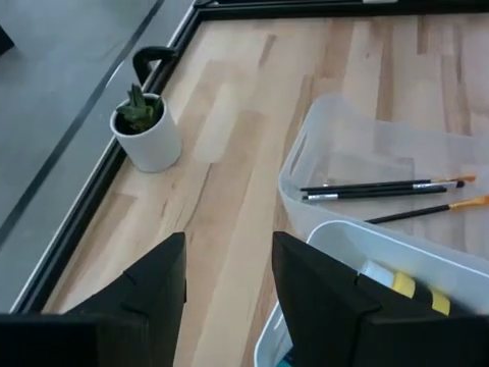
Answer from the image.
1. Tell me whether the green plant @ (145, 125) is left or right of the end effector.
Relative to my fingers, the green plant @ (145, 125) is on my left.
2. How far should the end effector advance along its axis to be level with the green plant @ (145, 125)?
Depth-wise, along the approach, the green plant @ (145, 125) lies in front of the fingers by 30.4 centimetres.
